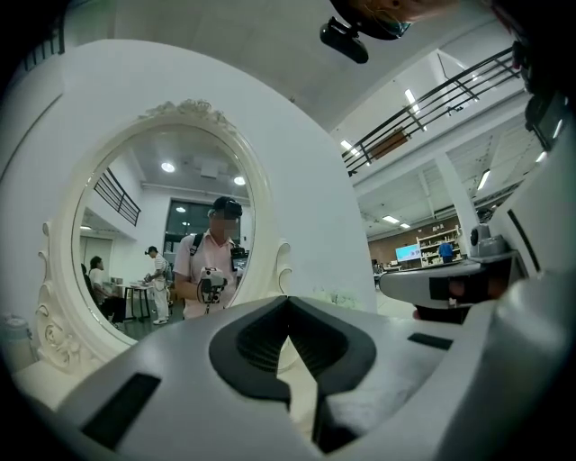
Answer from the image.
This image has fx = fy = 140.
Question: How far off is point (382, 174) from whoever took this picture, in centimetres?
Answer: approximately 213.7 cm

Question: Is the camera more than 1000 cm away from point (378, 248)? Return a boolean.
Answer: false

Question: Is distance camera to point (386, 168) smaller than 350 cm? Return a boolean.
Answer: true

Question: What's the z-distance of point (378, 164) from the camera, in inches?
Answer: approximately 84.4 in

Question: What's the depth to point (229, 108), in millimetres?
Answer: approximately 386 mm

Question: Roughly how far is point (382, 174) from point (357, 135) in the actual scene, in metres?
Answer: approximately 2.897 m

